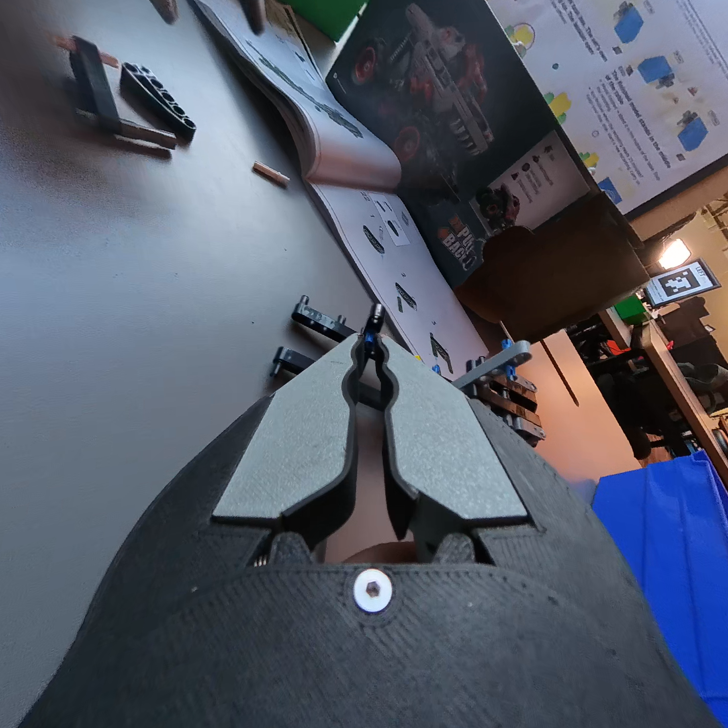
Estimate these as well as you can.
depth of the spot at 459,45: 26.6 cm
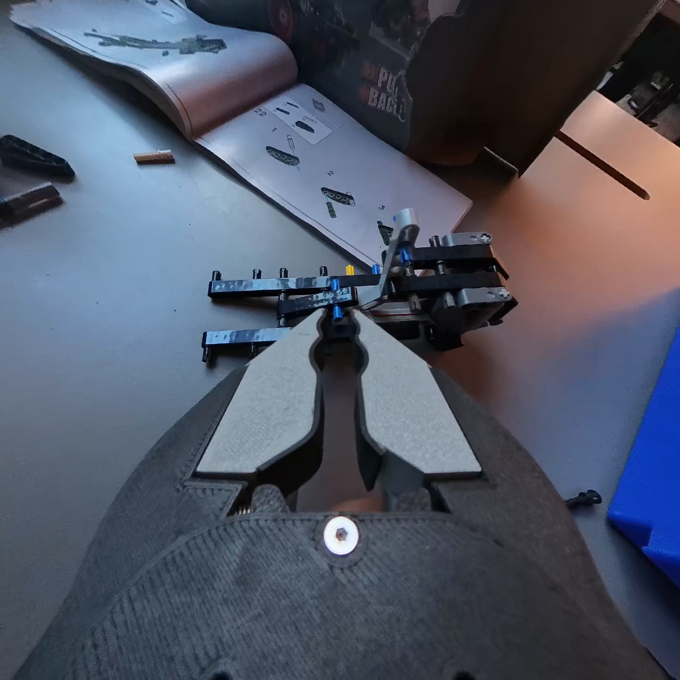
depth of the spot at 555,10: 17.4 cm
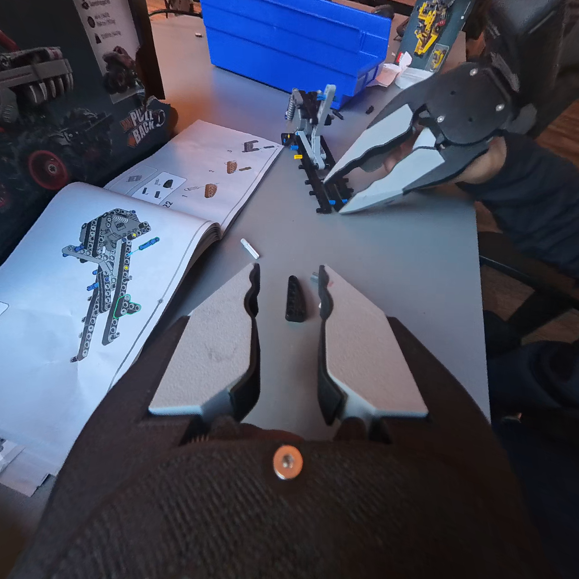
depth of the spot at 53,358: 15.0 cm
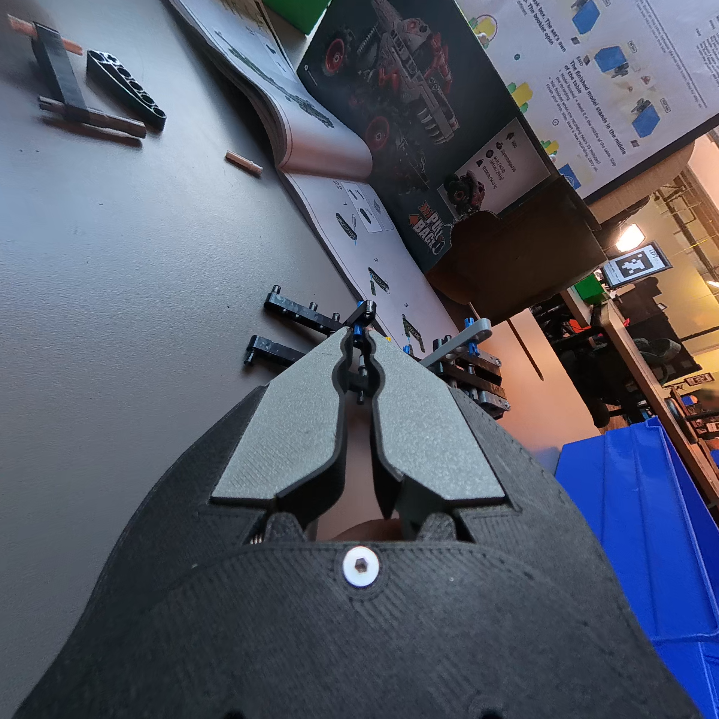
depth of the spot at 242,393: 14.5 cm
